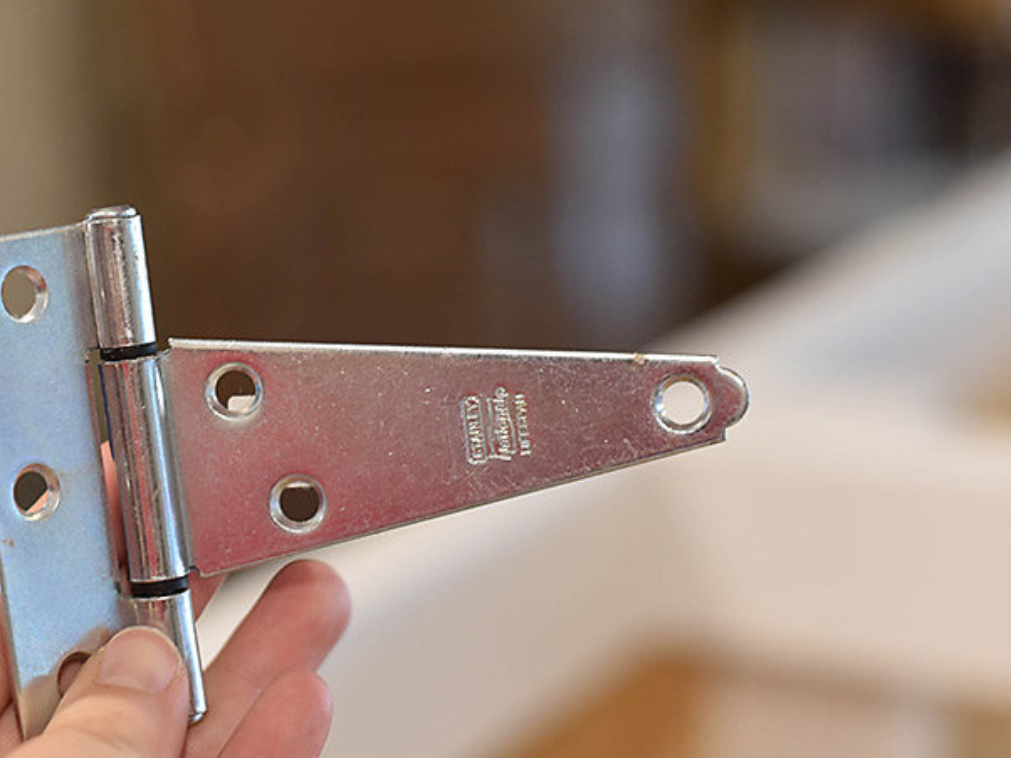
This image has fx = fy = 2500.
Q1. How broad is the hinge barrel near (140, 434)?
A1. 1.1 centimetres

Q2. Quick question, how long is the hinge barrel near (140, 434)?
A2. 9.0 centimetres

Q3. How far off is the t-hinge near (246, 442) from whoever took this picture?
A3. 44.6 centimetres

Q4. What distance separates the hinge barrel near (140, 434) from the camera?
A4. 43.9 centimetres

